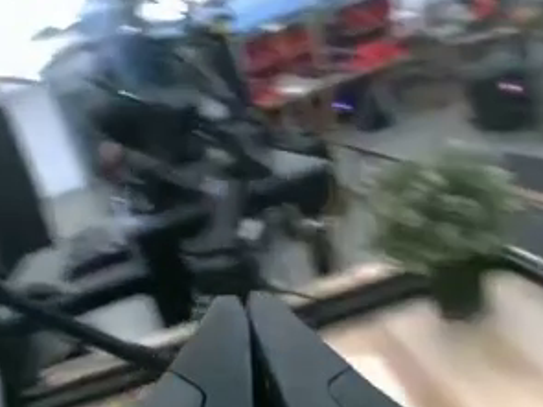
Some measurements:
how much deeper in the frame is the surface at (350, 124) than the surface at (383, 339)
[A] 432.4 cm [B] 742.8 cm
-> [A] 432.4 cm
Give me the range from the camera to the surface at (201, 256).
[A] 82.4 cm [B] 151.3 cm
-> [A] 82.4 cm
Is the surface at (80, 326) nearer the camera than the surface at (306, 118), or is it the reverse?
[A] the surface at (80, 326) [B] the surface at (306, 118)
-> [A] the surface at (80, 326)
